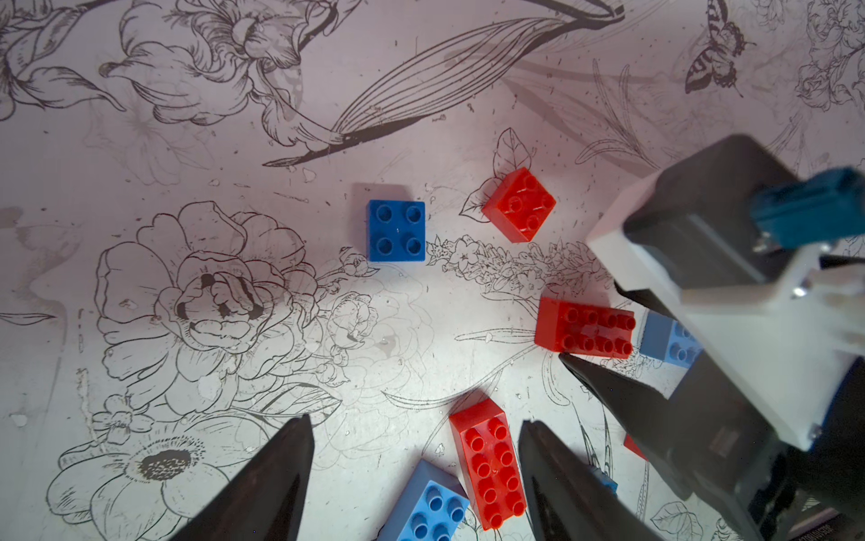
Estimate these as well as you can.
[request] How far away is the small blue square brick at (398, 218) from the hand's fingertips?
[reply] It's 4.1 in.
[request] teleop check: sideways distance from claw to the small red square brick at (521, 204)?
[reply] I'd say 2.4 in right.
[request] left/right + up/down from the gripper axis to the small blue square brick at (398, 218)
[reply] Move the gripper 0.4 in left and 1.4 in up.
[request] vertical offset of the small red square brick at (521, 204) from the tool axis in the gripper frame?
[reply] 1.5 in up.
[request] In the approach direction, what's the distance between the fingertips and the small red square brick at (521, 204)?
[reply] Still 4.5 in.
